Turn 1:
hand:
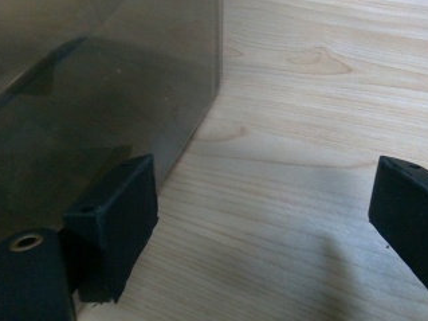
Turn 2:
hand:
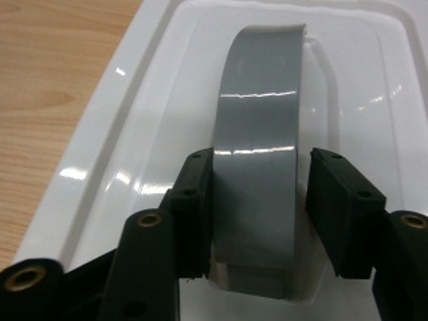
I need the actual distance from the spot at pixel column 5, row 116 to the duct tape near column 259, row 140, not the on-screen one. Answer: Roughly 13.5 cm
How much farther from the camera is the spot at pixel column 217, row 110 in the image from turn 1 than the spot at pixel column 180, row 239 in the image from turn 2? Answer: 8.9 cm
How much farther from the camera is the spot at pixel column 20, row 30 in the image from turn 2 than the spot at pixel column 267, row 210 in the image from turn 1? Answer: 5.6 cm
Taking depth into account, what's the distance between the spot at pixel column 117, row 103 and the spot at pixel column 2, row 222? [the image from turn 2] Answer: Roughly 7.0 cm
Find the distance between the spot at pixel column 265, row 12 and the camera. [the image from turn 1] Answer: Roughly 20.6 cm
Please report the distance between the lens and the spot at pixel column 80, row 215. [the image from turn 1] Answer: Roughly 6.6 cm
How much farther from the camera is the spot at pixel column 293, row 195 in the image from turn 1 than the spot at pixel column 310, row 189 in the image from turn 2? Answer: 3.5 cm
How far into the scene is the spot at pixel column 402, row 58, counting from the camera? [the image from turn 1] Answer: Roughly 16.7 cm
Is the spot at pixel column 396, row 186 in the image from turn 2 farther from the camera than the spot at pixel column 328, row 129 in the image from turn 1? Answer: No
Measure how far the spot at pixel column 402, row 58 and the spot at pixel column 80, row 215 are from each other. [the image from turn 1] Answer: Roughly 19.0 cm
